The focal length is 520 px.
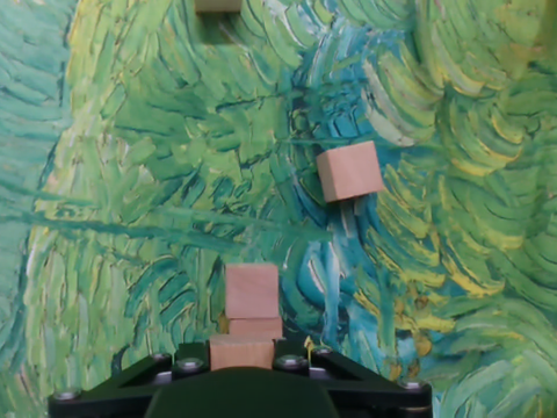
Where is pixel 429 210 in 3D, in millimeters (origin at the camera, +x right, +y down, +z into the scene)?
(98, 1, 348)

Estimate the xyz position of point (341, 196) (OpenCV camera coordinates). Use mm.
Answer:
(37, -7, 312)

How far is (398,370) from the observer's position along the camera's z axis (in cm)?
33.8

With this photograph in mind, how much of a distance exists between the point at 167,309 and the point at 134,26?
17.9cm

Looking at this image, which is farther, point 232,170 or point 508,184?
point 508,184

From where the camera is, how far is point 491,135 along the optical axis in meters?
0.36

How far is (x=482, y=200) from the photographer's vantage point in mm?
352

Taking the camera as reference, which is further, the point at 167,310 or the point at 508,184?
the point at 508,184

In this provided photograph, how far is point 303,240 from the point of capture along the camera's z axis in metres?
0.34

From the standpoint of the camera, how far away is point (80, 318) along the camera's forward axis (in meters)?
0.32

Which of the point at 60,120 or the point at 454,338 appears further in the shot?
the point at 454,338

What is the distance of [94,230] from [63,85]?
0.303 feet

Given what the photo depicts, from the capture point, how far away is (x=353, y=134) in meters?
0.34

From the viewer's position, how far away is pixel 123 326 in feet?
1.05

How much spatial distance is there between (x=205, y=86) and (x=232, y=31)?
0.04 meters

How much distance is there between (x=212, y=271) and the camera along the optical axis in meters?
0.33

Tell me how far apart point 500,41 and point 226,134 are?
0.19 meters

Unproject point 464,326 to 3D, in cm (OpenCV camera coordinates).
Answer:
(11.9, 7.6, 34.7)

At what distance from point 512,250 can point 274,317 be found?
166 millimetres

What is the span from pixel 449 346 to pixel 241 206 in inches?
6.32

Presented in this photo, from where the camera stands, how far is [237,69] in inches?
13.19
